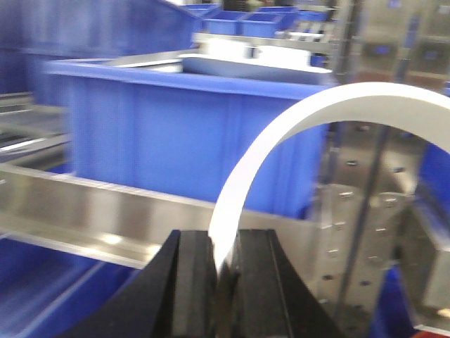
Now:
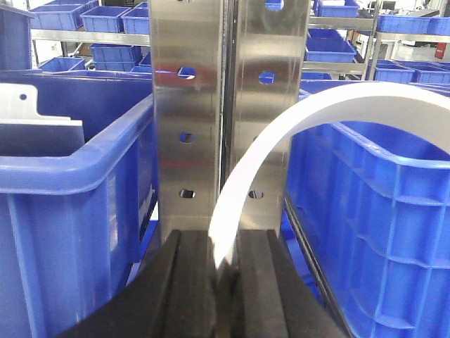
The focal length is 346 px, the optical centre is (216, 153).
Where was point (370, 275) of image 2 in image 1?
out of view
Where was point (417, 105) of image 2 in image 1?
moved
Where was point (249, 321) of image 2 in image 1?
on the gripper
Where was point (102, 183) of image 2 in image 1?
hidden
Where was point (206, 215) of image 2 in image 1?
[362, 155]
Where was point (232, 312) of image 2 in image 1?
on the gripper
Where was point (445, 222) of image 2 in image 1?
out of view
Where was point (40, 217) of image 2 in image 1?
hidden
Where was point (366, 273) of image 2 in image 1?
out of view
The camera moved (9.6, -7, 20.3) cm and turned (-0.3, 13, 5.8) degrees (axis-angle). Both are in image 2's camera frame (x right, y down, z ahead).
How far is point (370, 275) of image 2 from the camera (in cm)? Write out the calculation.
Match in image 1: out of view, so can't triangulate
Depth by eye ~ 28.4 cm
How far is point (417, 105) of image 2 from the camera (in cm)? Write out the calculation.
Match in image 1: it moved, so can't triangulate
Depth by eye ~ 14.0 cm
